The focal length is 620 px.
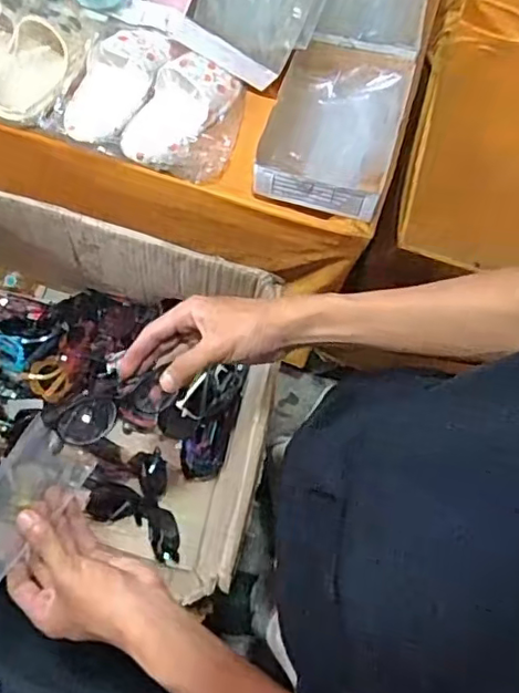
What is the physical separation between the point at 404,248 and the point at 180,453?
1.337 feet

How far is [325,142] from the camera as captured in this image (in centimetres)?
81.9

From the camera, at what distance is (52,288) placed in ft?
3.02

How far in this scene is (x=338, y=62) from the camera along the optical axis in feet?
2.83

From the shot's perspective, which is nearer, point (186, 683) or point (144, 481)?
point (186, 683)

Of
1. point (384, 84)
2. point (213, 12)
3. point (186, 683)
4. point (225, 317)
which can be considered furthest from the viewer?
point (384, 84)

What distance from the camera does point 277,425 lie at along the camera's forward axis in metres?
1.47

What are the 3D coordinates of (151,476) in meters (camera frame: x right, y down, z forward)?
(-0.149, 0.170, 0.857)

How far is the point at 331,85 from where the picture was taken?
83.1 cm

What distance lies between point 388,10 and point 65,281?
61.7cm

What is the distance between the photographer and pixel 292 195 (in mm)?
791

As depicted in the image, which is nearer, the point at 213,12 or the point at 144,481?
the point at 213,12

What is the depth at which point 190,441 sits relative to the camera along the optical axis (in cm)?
85.9

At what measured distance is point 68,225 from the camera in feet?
2.41

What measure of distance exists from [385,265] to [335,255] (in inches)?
3.34

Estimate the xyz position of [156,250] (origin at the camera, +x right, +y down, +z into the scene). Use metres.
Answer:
(-0.123, -0.115, 0.720)

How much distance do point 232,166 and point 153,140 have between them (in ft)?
0.39

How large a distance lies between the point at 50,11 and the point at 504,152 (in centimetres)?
68.6

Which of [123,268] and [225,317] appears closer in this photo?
[225,317]

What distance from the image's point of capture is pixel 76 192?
88.6 cm

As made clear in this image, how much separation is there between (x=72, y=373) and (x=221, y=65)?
47.5cm

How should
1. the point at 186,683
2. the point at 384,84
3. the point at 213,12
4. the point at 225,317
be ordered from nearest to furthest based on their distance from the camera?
the point at 186,683 < the point at 225,317 < the point at 213,12 < the point at 384,84

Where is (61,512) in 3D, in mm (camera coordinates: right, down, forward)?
(-158, 128, 499)
